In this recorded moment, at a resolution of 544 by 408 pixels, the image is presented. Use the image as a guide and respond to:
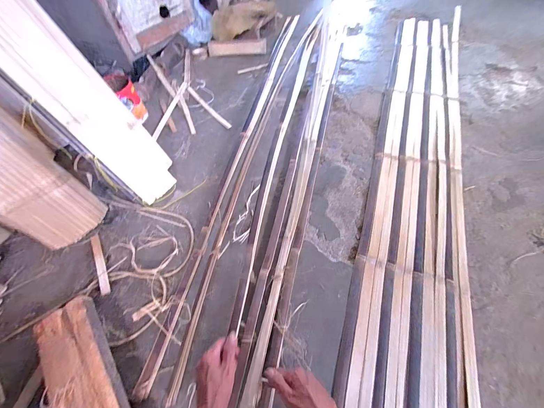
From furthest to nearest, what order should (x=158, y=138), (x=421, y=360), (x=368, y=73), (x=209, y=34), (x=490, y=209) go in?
(x=209, y=34), (x=368, y=73), (x=158, y=138), (x=490, y=209), (x=421, y=360)

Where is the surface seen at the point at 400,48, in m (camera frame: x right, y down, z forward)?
(0.685, -0.830, 1.262)

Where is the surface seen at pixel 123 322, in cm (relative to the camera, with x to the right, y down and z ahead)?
(-36.9, 29.5, 59.1)

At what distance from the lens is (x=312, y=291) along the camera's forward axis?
0.62 metres

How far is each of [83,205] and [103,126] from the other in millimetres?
249

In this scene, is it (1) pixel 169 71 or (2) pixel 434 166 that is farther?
(1) pixel 169 71

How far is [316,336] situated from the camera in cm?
56.4

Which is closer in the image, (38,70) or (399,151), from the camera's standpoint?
(38,70)

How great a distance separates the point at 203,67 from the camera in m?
1.24

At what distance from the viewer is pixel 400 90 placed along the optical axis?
1.06 meters

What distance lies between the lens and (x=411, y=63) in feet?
3.86

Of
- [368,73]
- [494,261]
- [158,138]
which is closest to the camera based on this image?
[494,261]

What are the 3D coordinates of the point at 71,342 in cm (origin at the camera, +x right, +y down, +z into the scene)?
(-45.1, 31.3, 53.5)

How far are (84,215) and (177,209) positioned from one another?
0.893 ft

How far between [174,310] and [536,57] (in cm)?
184.9

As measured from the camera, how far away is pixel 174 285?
64.7 centimetres

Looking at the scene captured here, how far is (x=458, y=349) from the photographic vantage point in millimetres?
536

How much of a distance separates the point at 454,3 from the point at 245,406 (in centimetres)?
223.9

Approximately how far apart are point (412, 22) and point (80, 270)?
6.566 ft

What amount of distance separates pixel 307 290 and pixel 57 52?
0.90 metres

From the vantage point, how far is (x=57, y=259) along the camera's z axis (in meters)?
0.71

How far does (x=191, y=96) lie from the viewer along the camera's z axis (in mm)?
1093

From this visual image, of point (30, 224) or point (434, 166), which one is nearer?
point (30, 224)
